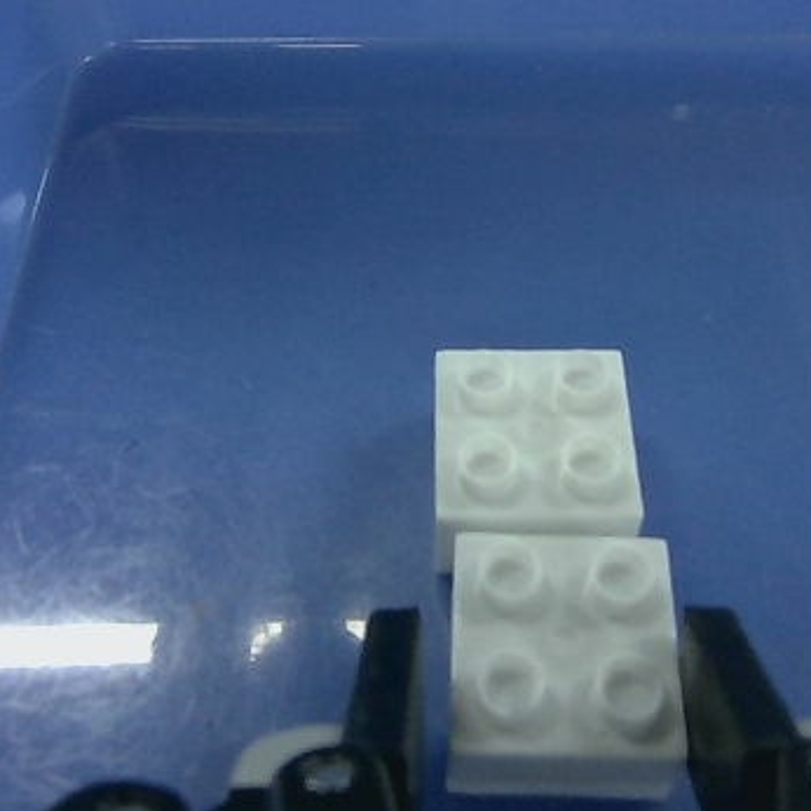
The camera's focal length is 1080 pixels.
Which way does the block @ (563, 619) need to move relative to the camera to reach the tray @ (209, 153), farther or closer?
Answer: Farther
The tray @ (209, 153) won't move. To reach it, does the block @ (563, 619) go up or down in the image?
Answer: Up
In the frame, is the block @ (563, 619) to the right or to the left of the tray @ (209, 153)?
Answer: Right
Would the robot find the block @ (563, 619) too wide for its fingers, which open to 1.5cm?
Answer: Yes
